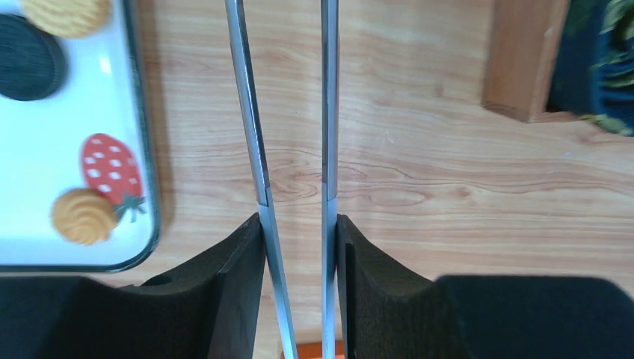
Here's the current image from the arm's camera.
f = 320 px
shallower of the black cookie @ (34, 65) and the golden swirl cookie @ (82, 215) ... the black cookie
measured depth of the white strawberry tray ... 20.8 cm
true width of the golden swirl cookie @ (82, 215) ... 4.1 cm
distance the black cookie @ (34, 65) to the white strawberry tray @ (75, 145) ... 5.0 cm
